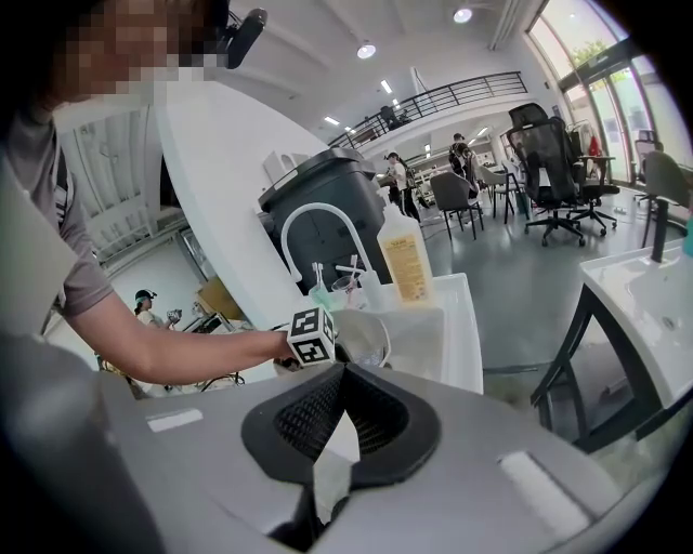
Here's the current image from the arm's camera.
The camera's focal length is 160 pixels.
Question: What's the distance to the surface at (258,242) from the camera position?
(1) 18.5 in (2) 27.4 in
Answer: (2)

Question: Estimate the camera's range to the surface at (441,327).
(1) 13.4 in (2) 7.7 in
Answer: (1)

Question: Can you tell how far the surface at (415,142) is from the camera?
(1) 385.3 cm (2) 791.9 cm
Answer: (1)

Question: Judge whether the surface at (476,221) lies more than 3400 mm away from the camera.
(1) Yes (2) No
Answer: (2)

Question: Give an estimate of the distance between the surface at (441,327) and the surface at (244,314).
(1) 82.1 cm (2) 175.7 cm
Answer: (2)

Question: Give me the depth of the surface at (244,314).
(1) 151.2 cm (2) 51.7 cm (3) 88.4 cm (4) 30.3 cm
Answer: (1)

